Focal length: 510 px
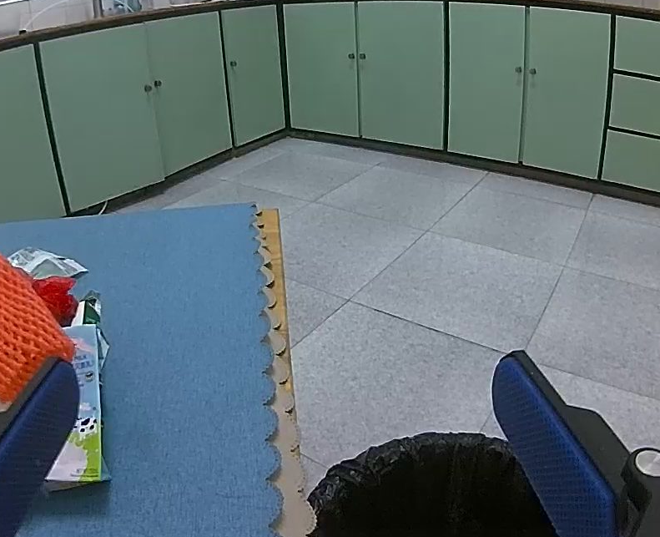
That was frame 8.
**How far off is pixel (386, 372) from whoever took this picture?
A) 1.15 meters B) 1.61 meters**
A

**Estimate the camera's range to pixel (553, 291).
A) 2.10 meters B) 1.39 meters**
B

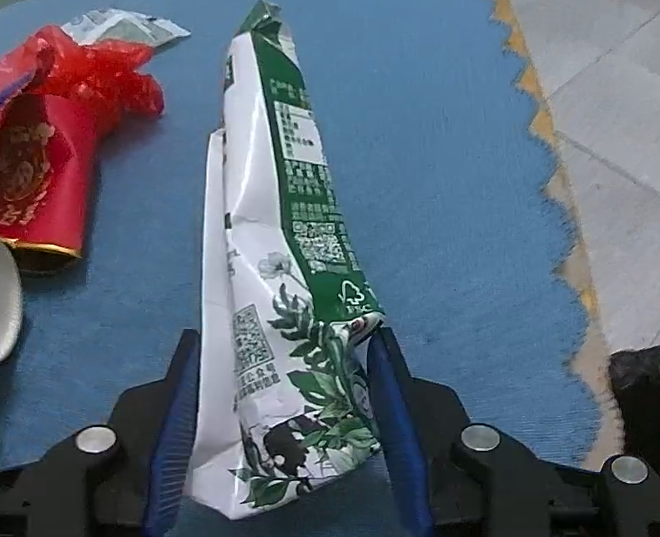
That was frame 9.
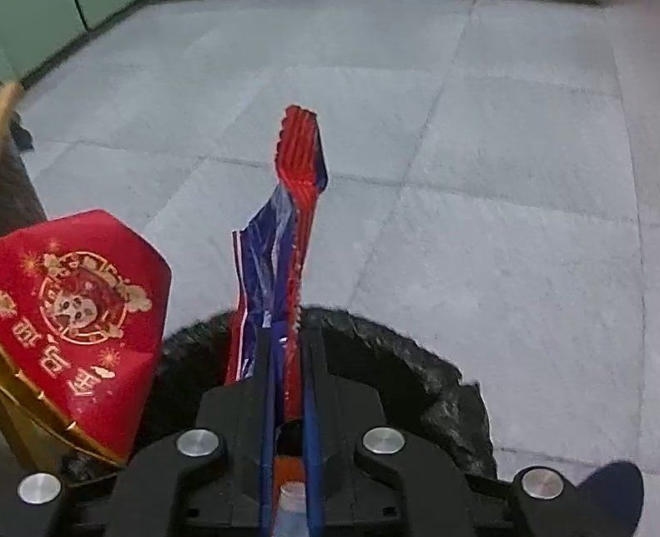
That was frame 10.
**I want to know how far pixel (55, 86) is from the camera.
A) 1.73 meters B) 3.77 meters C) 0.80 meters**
A

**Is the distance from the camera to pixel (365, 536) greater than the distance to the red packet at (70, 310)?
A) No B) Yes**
A

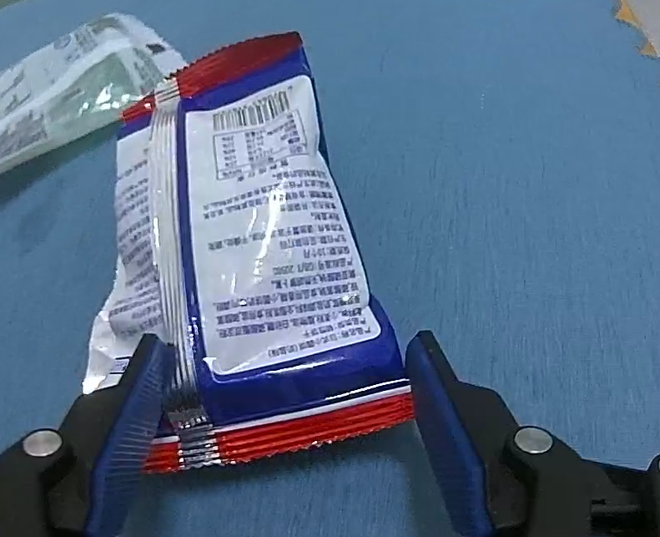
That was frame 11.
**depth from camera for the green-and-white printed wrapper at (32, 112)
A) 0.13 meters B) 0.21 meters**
B

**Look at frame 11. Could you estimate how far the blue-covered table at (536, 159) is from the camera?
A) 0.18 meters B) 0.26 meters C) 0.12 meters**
A

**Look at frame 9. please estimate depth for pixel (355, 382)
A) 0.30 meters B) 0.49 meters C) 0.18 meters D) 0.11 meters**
D

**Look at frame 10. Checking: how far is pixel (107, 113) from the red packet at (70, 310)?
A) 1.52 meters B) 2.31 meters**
A

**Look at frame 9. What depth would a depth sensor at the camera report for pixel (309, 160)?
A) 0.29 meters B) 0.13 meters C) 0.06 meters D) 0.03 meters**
B

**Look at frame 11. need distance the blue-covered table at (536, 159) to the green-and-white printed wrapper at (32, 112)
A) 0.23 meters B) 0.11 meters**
A

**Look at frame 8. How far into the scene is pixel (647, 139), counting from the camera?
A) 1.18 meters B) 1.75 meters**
B

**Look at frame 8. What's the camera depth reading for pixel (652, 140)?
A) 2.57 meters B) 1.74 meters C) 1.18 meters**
B

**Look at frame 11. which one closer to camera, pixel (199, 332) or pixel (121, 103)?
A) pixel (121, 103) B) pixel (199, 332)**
B

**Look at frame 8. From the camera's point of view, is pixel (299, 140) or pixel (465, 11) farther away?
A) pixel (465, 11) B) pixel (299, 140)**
B

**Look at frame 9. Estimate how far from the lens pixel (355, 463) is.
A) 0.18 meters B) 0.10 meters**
B

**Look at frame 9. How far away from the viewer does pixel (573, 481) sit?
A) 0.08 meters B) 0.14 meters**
A

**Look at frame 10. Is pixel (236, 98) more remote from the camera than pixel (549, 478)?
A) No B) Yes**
B

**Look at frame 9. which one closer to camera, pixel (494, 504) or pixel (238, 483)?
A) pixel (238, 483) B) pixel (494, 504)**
B

